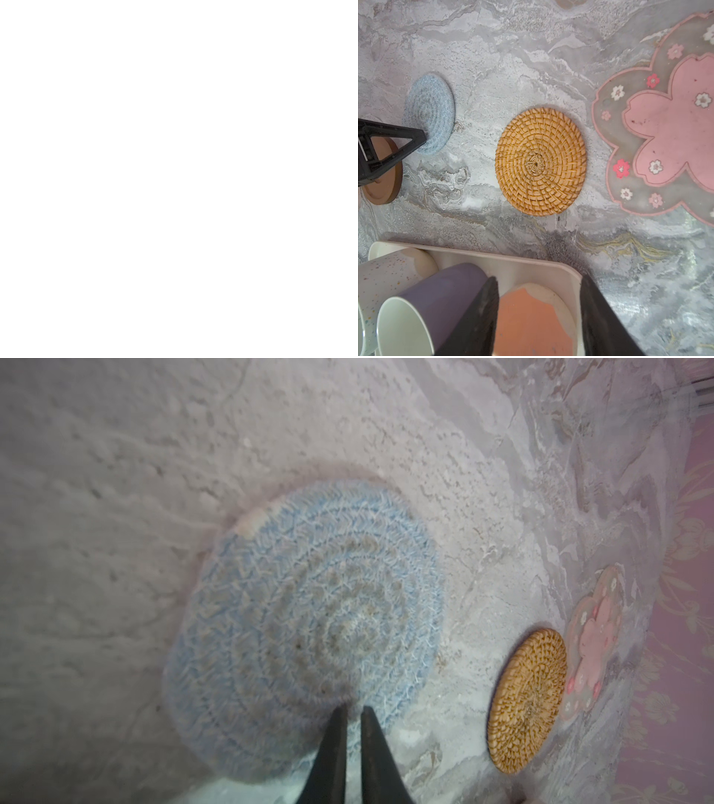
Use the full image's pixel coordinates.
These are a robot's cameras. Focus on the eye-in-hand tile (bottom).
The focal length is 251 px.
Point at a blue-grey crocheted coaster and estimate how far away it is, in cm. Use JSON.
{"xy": [309, 606], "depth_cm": 8.5}
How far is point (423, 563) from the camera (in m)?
0.11
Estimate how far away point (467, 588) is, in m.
0.14
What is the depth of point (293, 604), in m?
0.08
